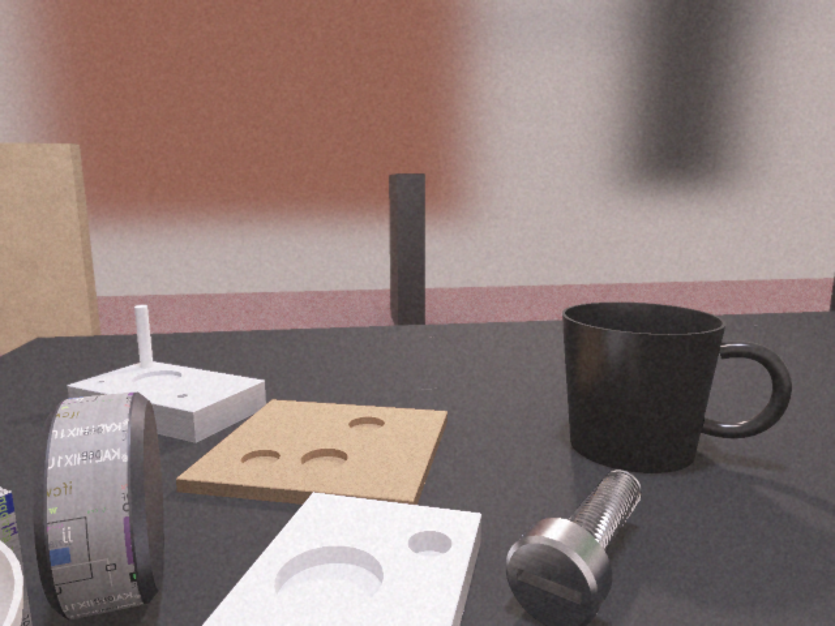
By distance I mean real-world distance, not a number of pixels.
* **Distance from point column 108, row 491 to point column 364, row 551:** 106 mm
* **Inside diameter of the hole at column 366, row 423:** 25 mm
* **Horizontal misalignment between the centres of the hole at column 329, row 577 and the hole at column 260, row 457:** 136 mm
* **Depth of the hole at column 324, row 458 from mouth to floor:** 5 mm
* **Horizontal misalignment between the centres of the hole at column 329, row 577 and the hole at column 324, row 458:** 123 mm
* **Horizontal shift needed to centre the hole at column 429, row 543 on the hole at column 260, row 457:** 140 mm
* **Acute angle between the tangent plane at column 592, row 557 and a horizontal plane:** 47°
